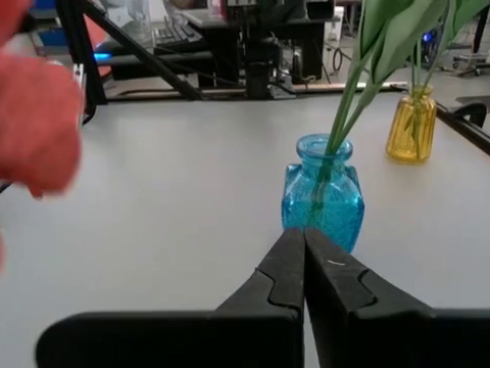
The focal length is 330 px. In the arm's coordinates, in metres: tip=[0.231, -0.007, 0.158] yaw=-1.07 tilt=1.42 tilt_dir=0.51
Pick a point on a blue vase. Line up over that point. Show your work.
Blue vase: at (323, 194)
Spot straight below the gripper: below the picture
Gap right in the picture: about 0.028 m
Gap up in the picture: about 0.147 m
Picture right, in the arm's axes = (cos(yaw), sin(yaw)) = (cos(-1.07), sin(-1.07)) = (0.480, -0.877)
Picture up, in the arm's axes = (-sin(yaw), cos(yaw)) = (0.877, 0.480)
Move = gap right * picture right + gap up * picture up = 0.028 * (0.480, -0.877) + 0.147 * (0.877, 0.480) = (0.142, 0.046) m
Target = tip + move = (0.231, -0.007) + (0.142, 0.046) = (0.373, 0.039) m
Length of the move = sqrt(0.142^2 + 0.046^2) = 0.149 m
Lined up to begin with (within 0.02 m)? 0.149 >= 0.02, so no
